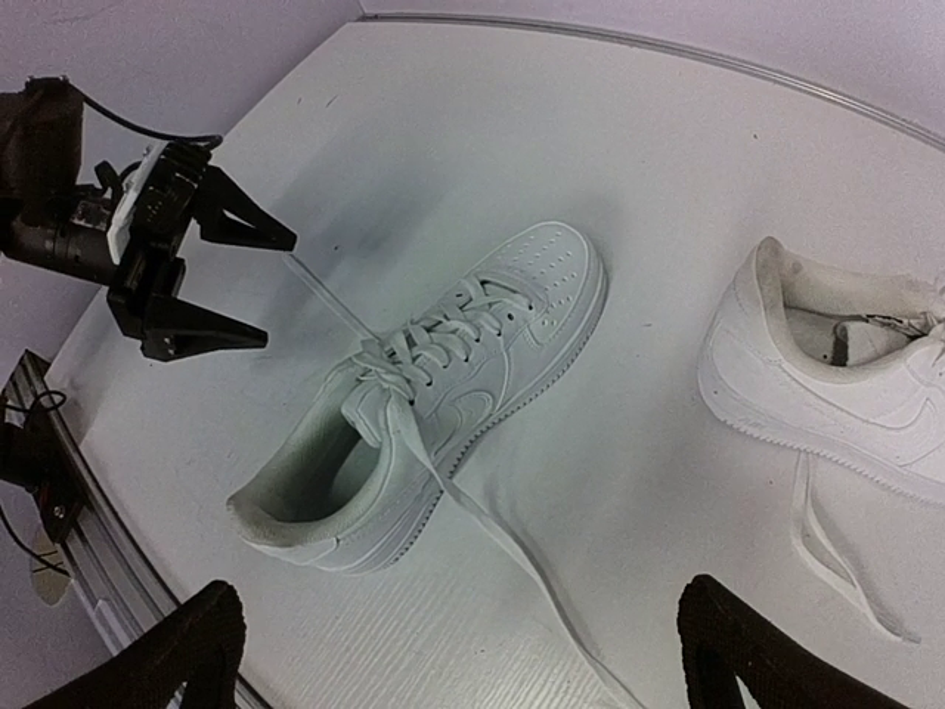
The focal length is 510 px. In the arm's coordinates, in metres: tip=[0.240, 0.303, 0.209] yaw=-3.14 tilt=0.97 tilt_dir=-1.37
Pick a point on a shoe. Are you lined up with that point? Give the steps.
Shoe: pixel (443, 384)
Going straight down, the gripper lands at: (562, 602)
Offset right in the image ≈ -0.044 m
Offset up in the image ≈ 0.106 m
Image right, in the arm's axes = (cos(yaw), sin(yaw)) = (cos(-3.14), sin(-3.14)) = (-1.000, -0.002)
Image up, in the arm's axes = (-sin(yaw), cos(yaw)) = (0.002, -1.000)
Move = offset right × image right + offset up × image up = -0.044 × (-1.000, -0.002) + 0.106 × (0.002, -1.000) = (0.044, -0.106) m
New position = tip + move = (0.240, 0.303) + (0.044, -0.106) = (0.284, 0.197) m
Distance to move = √(0.044² + (-0.106)²) = 0.115 m
Lined up (within 0.02 m)? 0.115 ≥ 0.02, so no
